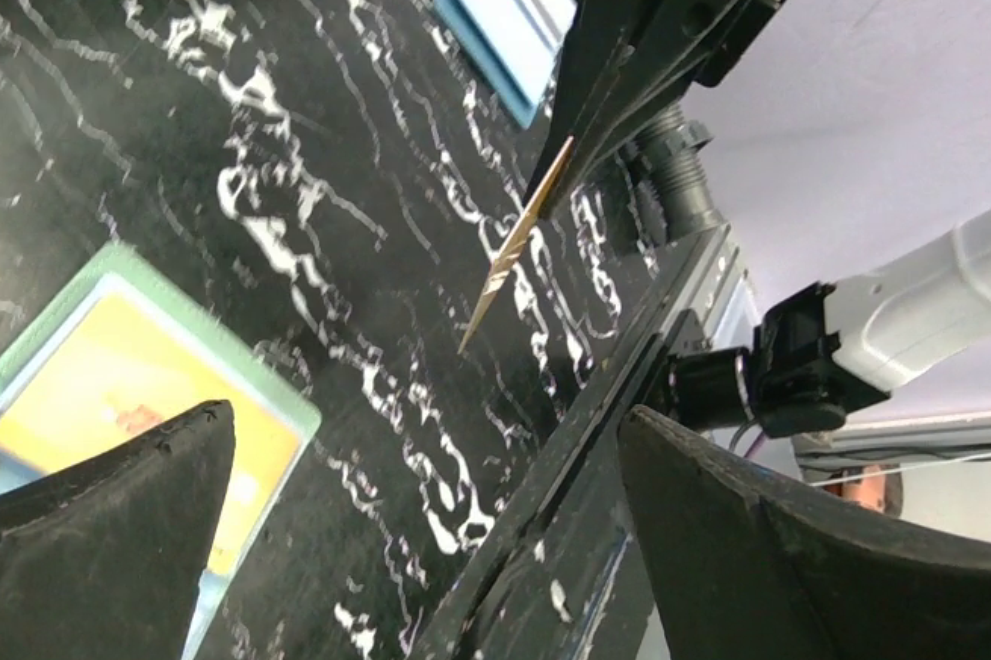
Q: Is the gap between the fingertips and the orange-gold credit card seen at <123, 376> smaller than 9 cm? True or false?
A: false
